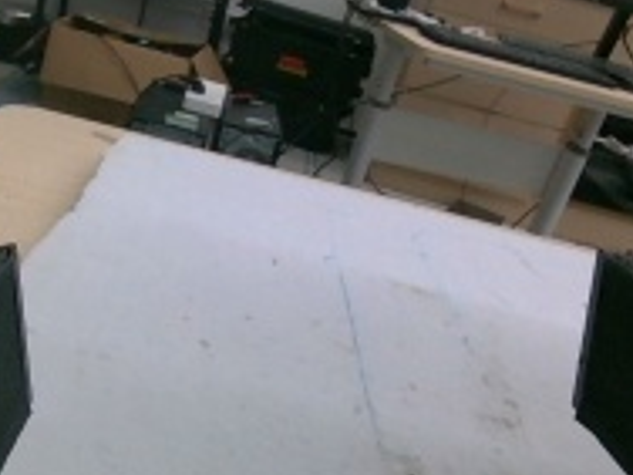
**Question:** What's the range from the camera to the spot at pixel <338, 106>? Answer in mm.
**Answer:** 2824 millimetres

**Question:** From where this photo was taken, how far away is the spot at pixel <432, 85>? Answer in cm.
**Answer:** 261.3 centimetres

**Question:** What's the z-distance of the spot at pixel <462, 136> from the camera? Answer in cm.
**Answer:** 211.5 centimetres

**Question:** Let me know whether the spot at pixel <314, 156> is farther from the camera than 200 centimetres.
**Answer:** yep

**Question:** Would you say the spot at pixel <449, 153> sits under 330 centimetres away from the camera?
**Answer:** yep

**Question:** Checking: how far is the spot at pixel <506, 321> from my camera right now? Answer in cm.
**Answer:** 36.7 centimetres

